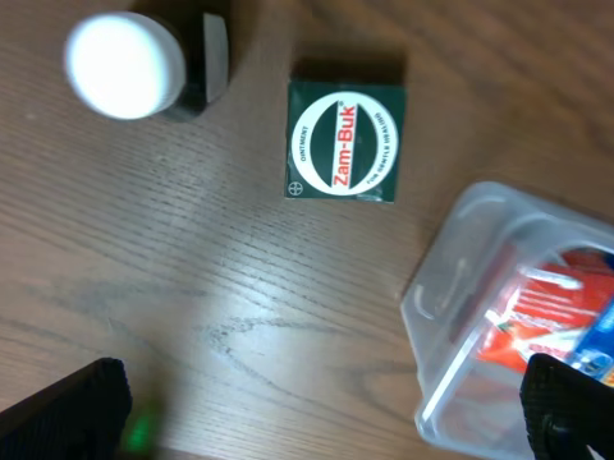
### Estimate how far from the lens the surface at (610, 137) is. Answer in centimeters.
24.7 centimeters

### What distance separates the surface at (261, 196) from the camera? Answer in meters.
0.257 meters

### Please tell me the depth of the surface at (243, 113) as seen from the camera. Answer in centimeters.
23.6 centimeters

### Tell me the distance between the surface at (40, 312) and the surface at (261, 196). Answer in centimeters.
17.7 centimeters

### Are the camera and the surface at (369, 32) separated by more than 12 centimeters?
yes

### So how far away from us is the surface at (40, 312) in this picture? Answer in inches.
11.3 inches

